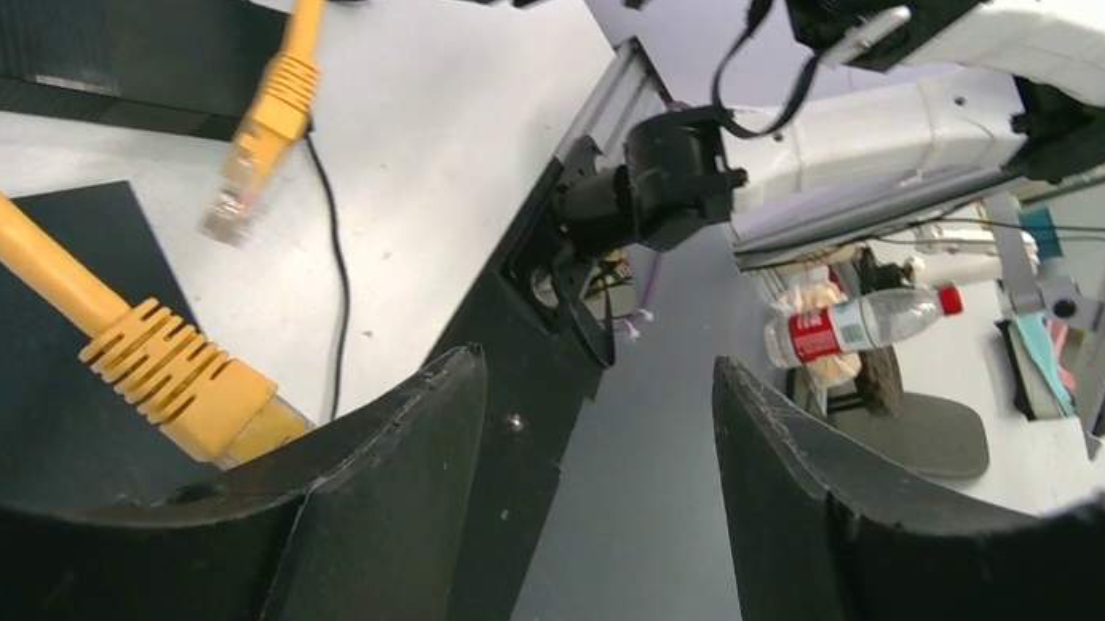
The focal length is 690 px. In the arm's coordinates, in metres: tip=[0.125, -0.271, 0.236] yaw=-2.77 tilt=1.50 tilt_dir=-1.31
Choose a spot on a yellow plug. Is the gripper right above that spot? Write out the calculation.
Yellow plug: at (272, 126)
Spot straight below the gripper: (109, 501)
Error right in the image: about -0.067 m, after correcting for the viewing angle (in raw pixels, the point is right of the landing spot)
Error up in the image: about 0.032 m
Image right, in the arm's axes = (cos(yaw), sin(yaw)) = (cos(-2.77), sin(-2.77)) = (-0.932, -0.363)
Image up, in the arm's axes = (-sin(yaw), cos(yaw)) = (0.363, -0.932)
Move = error right * image right + error up * image up = -0.067 * (-0.932, -0.363) + 0.032 * (0.363, -0.932) = (0.074, -0.006) m
Goal = tip + move = (0.125, -0.271) + (0.074, -0.006) = (0.199, -0.277) m
Distance to move = sqrt(0.074^2 + (-0.006)^2) = 0.074 m
Lined up (within 0.02 m)? 0.074 >= 0.02, so no
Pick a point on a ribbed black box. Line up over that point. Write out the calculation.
Ribbed black box: at (93, 42)
Spot straight below the gripper: (109, 501)
Error right in the image: about -0.078 m
Error up in the image: about 0.157 m
Image right, in the arm's axes = (cos(yaw), sin(yaw)) = (cos(-2.77), sin(-2.77)) = (-0.932, -0.363)
Image up, in the arm's axes = (-sin(yaw), cos(yaw)) = (0.363, -0.932)
Move = error right * image right + error up * image up = -0.078 * (-0.932, -0.363) + 0.157 * (0.363, -0.932) = (0.130, -0.118) m
Goal = tip + move = (0.125, -0.271) + (0.130, -0.118) = (0.255, -0.389) m
Distance to move = sqrt(0.130^2 + (-0.118)^2) = 0.176 m
Lined up before the move (within 0.02 m)? 0.176 >= 0.02, so no
